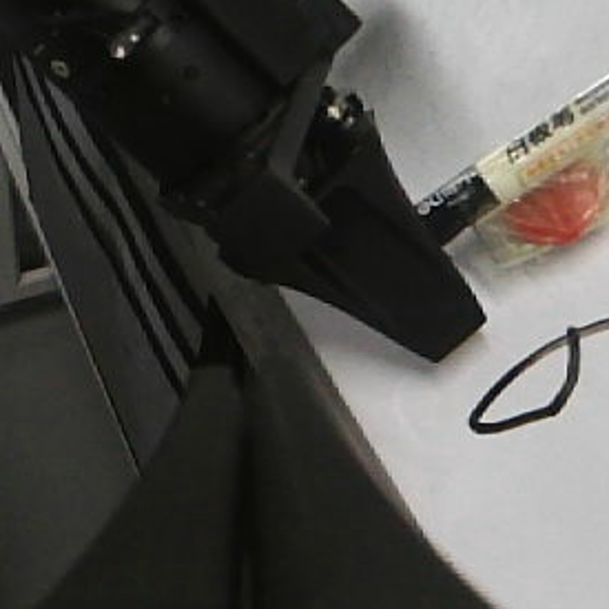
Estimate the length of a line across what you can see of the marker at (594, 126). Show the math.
Real size ≈ 1.6 cm
Edges: (574, 96), (607, 144)
Size in the image = sqrt((607 - 574)^2 + (144 - 96)^2) = 58 px
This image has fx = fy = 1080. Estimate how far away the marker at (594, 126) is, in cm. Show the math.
Distance from the camera = focal length * real size / size in the image = 1080 * 1.6 / 58 = 29.8 cm
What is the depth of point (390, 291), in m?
0.302
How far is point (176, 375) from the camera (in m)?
0.525
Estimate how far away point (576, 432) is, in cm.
28.6
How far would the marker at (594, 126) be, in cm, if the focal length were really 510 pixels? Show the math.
Distance from the camera = focal length * real size / size in the image = 510 * 1.6 / 58 = 14.1 cm
